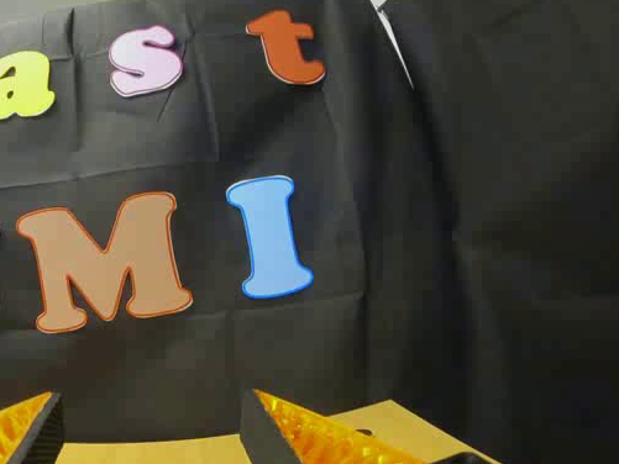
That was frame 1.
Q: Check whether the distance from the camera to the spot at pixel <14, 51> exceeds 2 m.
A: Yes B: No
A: B
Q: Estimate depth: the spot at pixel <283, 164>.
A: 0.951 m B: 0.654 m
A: A
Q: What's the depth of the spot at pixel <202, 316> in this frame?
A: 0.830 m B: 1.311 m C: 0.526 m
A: A
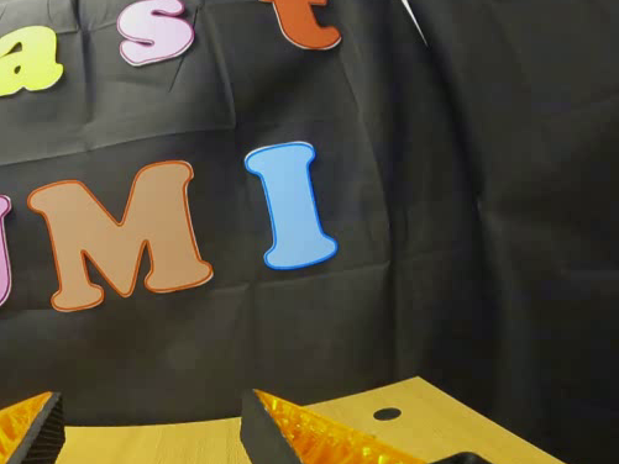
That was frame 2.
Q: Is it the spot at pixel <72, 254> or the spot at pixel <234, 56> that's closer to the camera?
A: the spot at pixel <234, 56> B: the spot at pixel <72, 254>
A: B
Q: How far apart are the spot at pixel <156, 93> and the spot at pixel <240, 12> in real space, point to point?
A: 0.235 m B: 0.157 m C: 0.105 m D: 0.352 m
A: D
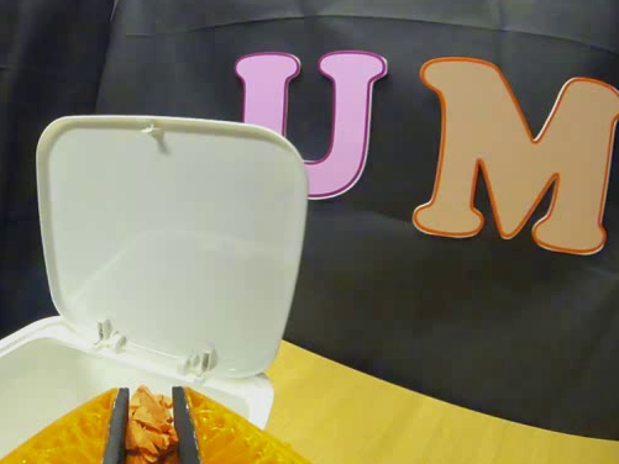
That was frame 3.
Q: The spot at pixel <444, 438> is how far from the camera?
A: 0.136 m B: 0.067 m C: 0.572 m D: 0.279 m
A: C
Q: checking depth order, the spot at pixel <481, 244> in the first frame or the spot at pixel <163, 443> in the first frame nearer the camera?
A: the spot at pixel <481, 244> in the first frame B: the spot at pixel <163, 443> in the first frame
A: B
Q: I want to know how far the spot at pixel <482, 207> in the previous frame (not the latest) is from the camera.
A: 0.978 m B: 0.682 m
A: A
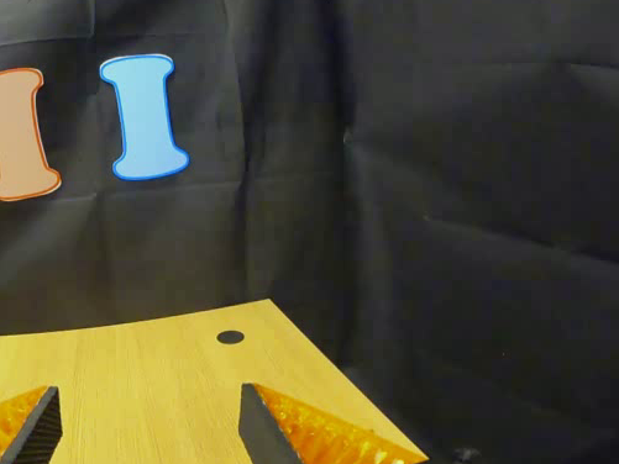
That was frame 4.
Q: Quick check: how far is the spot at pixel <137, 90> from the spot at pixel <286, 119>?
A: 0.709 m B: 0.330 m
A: B
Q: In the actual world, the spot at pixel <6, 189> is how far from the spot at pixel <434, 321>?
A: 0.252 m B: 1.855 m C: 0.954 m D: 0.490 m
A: C
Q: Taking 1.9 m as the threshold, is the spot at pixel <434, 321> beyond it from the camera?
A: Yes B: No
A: B
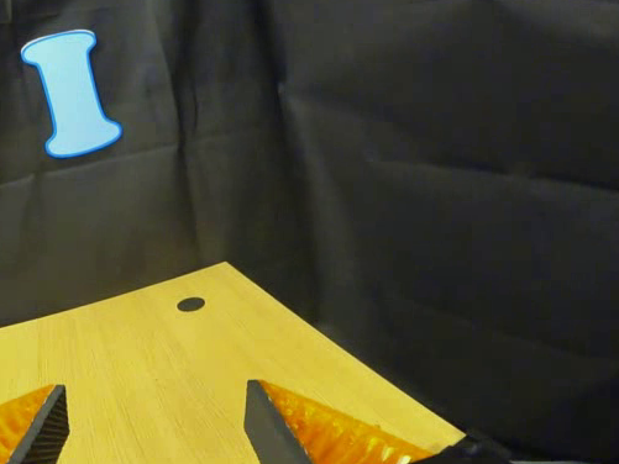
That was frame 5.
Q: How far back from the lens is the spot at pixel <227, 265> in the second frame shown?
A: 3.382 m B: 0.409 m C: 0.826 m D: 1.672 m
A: C
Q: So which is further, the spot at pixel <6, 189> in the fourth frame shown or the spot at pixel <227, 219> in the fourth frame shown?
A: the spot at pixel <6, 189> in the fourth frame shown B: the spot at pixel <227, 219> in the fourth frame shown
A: B
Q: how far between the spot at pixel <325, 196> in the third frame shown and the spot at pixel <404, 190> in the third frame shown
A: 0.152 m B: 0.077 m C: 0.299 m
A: A
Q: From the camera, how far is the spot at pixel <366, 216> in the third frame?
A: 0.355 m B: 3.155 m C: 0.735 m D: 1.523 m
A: C
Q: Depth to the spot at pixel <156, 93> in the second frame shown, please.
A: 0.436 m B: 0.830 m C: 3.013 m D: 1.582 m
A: B
